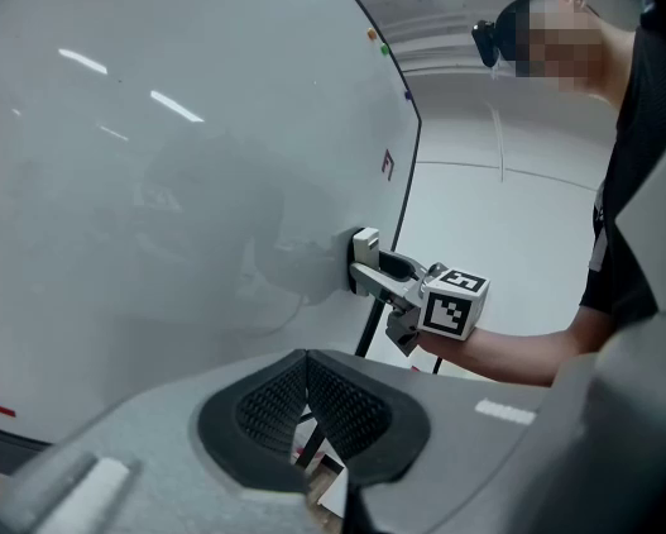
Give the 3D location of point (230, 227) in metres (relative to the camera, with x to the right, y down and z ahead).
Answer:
(-0.097, -0.038, 0.163)

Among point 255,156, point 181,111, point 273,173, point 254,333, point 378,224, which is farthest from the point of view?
point 378,224

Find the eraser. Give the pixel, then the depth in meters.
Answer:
(363, 246), 0.302 meters

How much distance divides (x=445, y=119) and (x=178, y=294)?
1.98 m

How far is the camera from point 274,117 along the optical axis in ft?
0.55

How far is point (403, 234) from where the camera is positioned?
1207 mm

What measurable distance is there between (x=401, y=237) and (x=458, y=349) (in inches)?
41.38

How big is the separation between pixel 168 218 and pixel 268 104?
0.16 m

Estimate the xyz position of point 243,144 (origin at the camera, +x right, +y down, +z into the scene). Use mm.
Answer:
(-84, -119, 152)

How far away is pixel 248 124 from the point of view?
14.9cm

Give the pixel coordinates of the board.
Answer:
(129, 165)

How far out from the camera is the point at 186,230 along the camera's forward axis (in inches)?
5.21

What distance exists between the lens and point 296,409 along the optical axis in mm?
91

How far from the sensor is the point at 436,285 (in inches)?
8.97

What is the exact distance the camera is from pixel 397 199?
0.45m

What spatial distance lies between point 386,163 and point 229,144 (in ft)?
1.10

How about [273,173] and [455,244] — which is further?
[455,244]

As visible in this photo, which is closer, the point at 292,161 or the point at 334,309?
the point at 292,161

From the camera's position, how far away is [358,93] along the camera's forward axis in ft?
0.87
